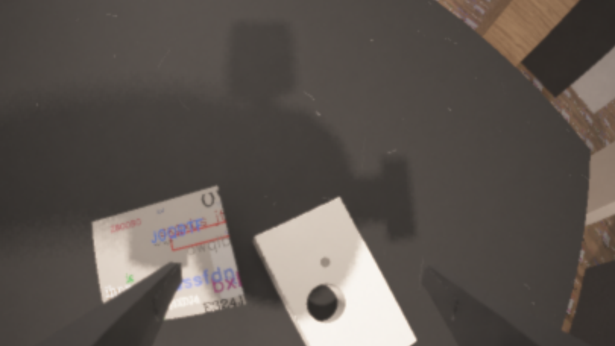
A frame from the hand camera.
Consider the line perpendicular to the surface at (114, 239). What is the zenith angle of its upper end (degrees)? 16°
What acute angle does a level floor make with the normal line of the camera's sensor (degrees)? 64°
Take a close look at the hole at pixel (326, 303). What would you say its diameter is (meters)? 0.021 m
